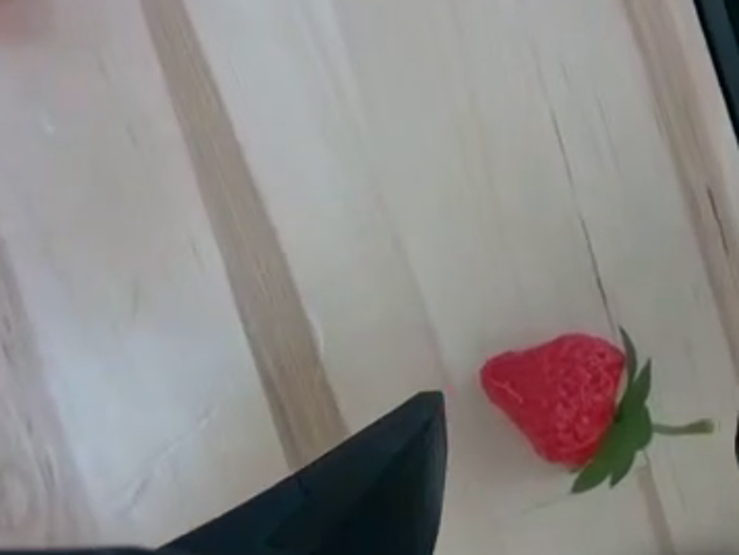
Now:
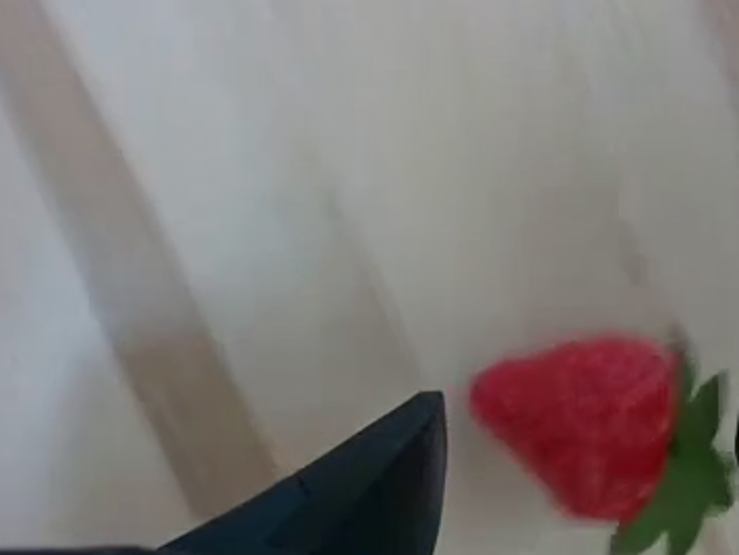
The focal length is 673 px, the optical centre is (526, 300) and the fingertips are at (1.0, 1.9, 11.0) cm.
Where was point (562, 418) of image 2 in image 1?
[542, 390]
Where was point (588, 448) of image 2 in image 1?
[559, 410]
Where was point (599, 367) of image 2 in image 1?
[570, 357]
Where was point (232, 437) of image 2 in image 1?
[317, 405]
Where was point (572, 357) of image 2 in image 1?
[553, 349]
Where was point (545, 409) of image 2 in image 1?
[532, 387]
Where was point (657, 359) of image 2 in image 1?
[611, 350]
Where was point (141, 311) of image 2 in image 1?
[264, 303]
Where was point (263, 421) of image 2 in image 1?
[338, 393]
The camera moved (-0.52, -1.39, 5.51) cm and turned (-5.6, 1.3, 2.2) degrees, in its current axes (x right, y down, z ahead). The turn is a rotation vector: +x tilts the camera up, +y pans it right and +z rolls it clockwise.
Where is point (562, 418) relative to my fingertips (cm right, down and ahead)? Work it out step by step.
Same point in image 1: (542, 390)
Lens distortion: small
Corrected for the turn = (542, 390) rotated by (5.6, -1.3, -2.2) degrees = (529, 323)
Shift in y = 323 − 418 = -95 px
Pixels from centre = 323 − 300 = 23 px
Depth = (focal length × move down − pixels from centre × move ahead) ÷ shift = (673 × (-1.39) − 23 × 5.51) ÷ (-95) = (-935.47 − 126.73) ÷ (-95) = -1062.2 ÷ (-95) = 11.2 cm
Right of the camera = (x − centre x) × depth ÷ focal length = (562 − 526) × 11.2 ÷ 673 = 0.6 cm
Down from the camera = (y − centre y) × depth ÷ focal length = (418 − 300) × 11.2 ÷ 673 = 2.0 cm
Offset = (right, down, depth) − fingertips = (0.6, 2.0, 11.2) − (1.0, 1.9, 11.0) = (-0.4, 0.1, 0.2) cm
If I closed now, would that point be between the fingertips? yes
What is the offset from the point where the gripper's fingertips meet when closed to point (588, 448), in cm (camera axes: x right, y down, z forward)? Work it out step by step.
Same point in image 1: (559, 410)
Lens distortion: small
Corrected for the turn = (559, 410) rotated by (5.6, -1.3, -2.2) degrees = (546, 342)
Shift in y = 342 − 448 = -106 px
Pixels from centre = 342 − 300 = 42 px
Depth = (focal length × move down − pixels from centre × move ahead) ÷ shift = (673 × (-1.39) − 42 × 5.51) ÷ (-106) = (-935.47 − 231.42) ÷ (-106) = -1166.89 ÷ (-106) = 11.0 cm
Right of the camera = (x − centre x) × depth ÷ focal length = (588 − 526) × 11.0 ÷ 673 = 1.0 cm
Down from the camera = (y − centre y) × depth ÷ focal length = (448 − 300) × 11.0 ÷ 673 = 2.4 cm
Offset = (right, down, depth) − fingertips = (1.0, 2.4, 11.0) − (1.0, 1.9, 11.0) = (0.0, 0.5, 0.0) cm
If I closed now, would that point be between the fingertips? yes
